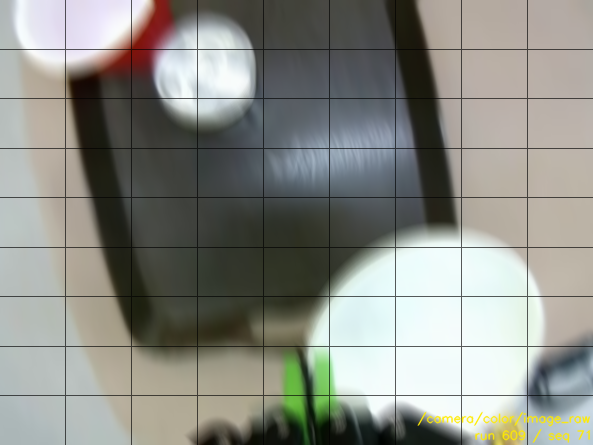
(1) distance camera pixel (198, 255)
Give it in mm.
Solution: 317 millimeters
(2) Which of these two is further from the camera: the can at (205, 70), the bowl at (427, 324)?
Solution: The can
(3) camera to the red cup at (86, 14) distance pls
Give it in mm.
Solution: 180 millimeters
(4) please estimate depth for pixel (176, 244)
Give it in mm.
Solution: 313 millimeters
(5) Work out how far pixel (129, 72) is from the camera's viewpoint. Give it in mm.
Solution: 281 millimeters
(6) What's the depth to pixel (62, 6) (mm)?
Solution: 178 millimeters
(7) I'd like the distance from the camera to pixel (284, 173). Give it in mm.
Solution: 312 millimeters
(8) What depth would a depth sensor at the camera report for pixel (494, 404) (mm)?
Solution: 170 millimeters
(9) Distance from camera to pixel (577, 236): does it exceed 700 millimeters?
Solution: No
